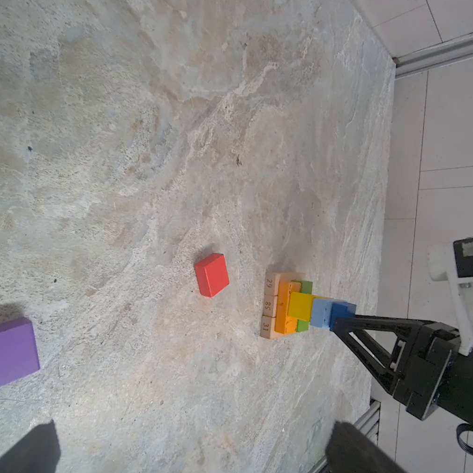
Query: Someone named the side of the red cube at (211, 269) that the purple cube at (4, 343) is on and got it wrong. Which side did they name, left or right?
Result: right
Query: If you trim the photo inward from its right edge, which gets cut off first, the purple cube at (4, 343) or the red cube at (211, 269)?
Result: the red cube
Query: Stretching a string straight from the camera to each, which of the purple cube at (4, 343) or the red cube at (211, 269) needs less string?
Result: the purple cube
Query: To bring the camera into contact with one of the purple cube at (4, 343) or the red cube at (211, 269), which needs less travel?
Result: the purple cube
